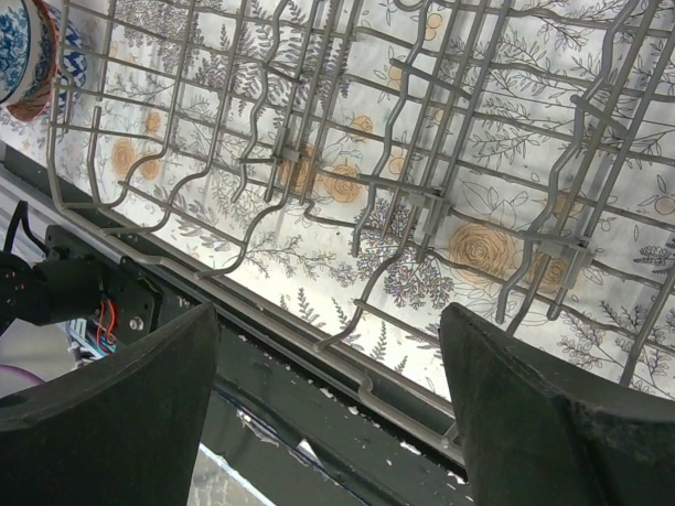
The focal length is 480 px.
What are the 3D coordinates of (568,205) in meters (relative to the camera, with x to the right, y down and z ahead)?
(0.124, -0.026, 0.257)

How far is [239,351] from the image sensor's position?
0.407 metres

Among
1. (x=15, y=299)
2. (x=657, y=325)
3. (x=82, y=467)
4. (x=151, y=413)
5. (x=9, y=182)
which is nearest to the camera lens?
(x=82, y=467)

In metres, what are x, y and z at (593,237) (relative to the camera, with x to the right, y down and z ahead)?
(0.140, -0.008, 0.261)

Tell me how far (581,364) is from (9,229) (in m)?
0.600

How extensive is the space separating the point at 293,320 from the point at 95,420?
0.304m

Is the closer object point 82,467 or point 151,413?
point 82,467

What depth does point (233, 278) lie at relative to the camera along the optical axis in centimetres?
40.5

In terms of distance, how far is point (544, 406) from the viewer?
0.076m

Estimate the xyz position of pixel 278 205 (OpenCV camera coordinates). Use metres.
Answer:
(-0.044, -0.035, 0.355)

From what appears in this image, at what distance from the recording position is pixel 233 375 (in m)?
0.414

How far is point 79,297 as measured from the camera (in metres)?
0.460

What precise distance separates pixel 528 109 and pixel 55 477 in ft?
0.917

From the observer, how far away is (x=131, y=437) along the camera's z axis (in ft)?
0.278

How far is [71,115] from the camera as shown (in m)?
0.505

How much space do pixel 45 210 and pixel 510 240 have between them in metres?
0.523

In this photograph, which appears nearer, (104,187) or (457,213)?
(457,213)

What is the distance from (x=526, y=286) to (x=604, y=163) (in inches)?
3.10

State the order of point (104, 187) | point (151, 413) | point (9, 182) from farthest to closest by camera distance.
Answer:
1. point (9, 182)
2. point (104, 187)
3. point (151, 413)

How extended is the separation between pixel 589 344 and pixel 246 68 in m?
0.310

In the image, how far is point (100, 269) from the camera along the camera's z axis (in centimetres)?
48.5

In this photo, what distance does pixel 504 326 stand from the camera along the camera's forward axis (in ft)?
0.955

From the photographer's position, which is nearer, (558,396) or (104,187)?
(558,396)
